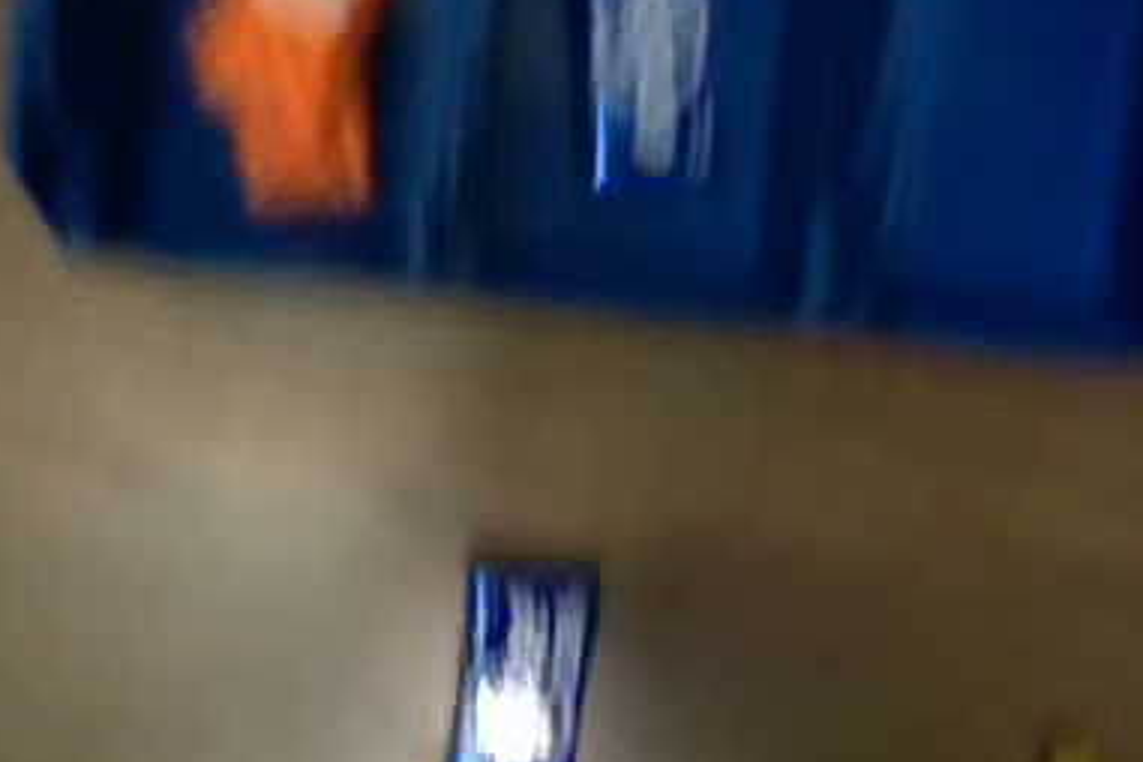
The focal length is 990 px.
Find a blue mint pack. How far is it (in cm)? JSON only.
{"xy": [532, 595], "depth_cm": 27.2}
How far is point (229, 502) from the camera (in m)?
0.297
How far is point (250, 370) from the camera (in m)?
0.294
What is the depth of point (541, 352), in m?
0.292
